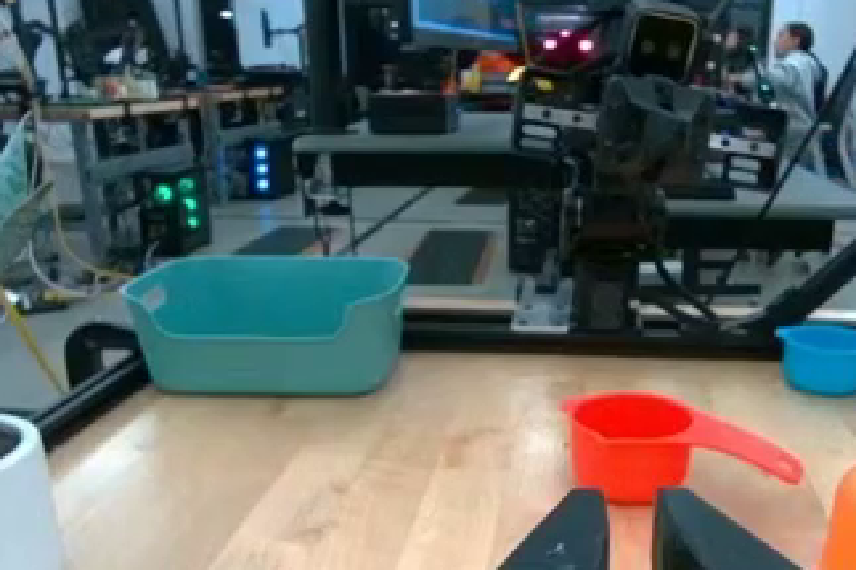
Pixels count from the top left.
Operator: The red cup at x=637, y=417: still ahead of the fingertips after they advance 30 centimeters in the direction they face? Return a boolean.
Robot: True
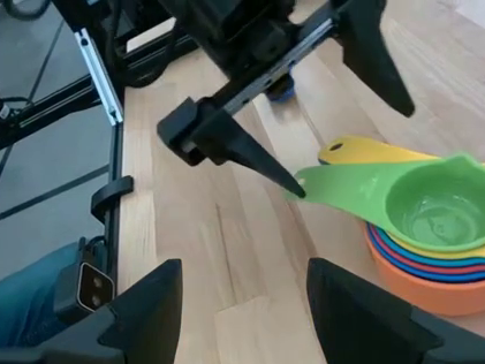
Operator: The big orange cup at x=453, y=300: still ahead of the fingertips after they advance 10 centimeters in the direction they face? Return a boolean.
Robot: False
